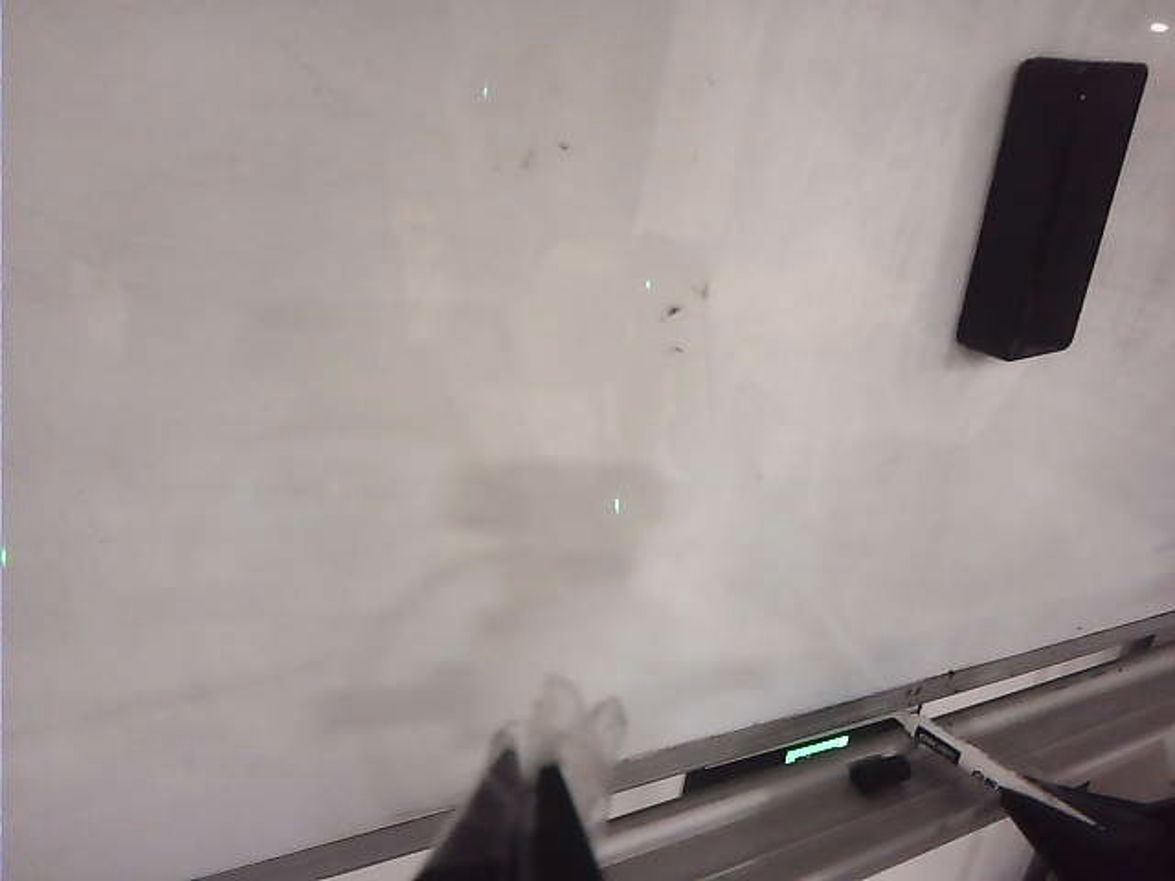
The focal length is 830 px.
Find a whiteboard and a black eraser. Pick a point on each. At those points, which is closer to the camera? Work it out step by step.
Whiteboard: at (369, 368), depth: about 26.3 cm
Black eraser: at (1051, 206), depth: about 34.7 cm
Compare the depths: 26.3 < 34.7
Answer: whiteboard
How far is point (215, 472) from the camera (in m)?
0.254
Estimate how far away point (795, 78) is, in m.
0.293
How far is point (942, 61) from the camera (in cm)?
32.0
